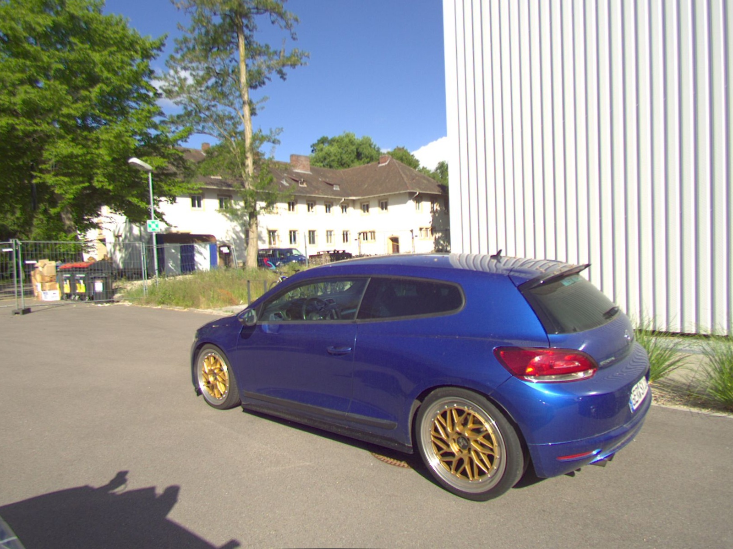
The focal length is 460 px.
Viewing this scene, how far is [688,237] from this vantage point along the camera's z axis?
596cm

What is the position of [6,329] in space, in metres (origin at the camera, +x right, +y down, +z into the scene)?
(-7.28, 1.09, 8.74)

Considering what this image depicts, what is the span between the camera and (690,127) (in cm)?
589

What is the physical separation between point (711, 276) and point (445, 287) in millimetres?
4643

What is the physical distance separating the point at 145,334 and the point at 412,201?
44.3 m

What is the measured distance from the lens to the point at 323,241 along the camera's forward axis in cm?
5095

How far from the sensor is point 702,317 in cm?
401

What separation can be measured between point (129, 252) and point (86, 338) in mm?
30828

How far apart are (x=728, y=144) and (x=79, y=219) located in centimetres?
2260

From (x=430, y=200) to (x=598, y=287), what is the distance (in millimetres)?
51747

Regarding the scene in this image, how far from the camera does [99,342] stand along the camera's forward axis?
284 inches

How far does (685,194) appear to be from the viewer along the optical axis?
19.4 feet

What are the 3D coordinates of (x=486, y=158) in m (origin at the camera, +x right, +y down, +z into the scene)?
(1.92, -1.81, 7.53)

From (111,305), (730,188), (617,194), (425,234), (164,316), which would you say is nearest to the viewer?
(730,188)

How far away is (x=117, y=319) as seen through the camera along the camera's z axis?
10.2 m

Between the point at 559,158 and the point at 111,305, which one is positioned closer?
the point at 559,158

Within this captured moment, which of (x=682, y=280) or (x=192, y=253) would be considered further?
(x=192, y=253)

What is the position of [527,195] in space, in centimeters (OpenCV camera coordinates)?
(243, -118, 715)

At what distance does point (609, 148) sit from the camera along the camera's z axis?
639 centimetres

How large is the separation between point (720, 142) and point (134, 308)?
43.7 ft

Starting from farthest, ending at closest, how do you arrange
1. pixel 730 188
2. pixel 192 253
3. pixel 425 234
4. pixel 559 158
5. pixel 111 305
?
pixel 425 234 → pixel 192 253 → pixel 111 305 → pixel 559 158 → pixel 730 188

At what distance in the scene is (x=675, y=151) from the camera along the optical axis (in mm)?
5949

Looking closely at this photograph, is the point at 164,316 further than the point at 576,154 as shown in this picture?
Yes
